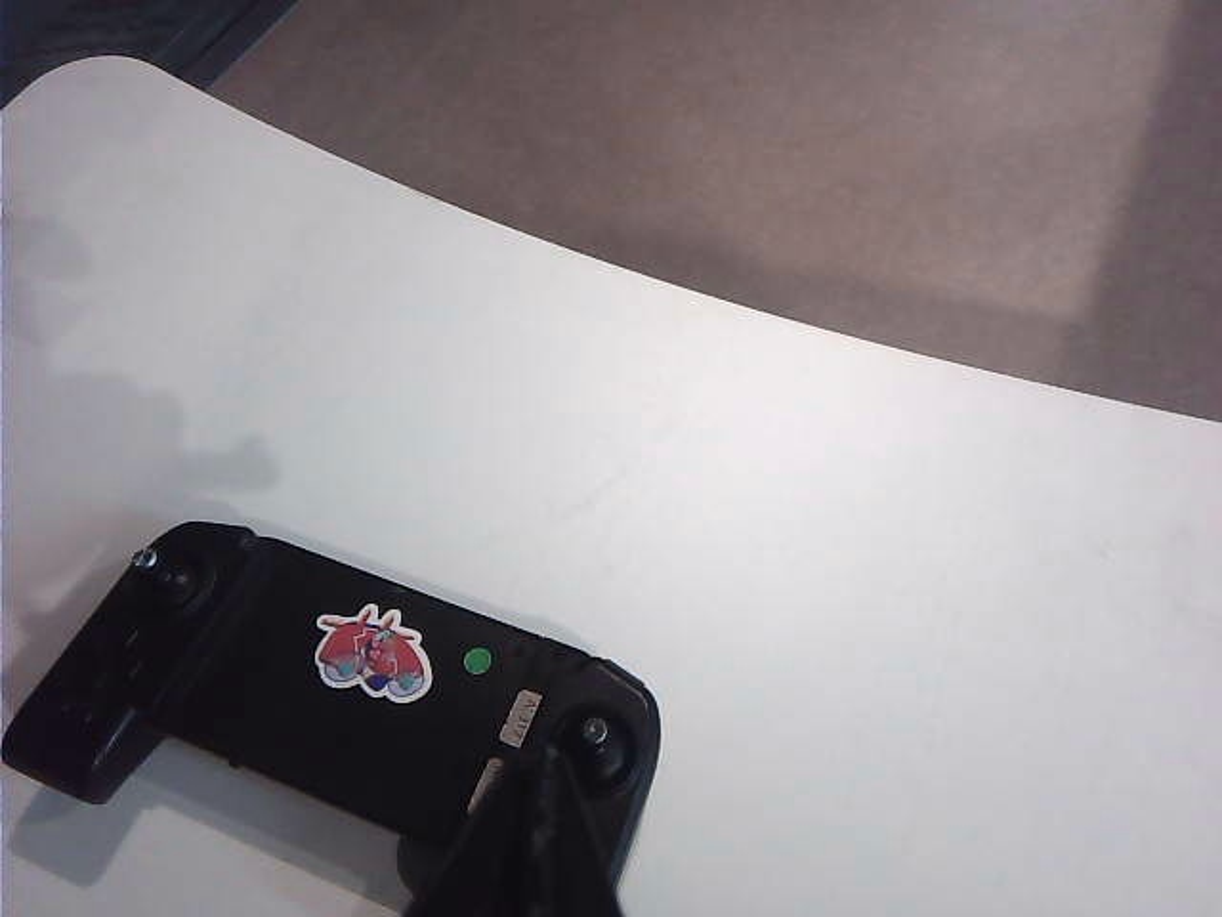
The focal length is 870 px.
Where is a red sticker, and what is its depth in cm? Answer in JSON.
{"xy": [373, 652], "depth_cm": 32.6}
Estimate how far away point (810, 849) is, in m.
0.314
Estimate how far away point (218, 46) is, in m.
1.720
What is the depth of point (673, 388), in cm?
40.5
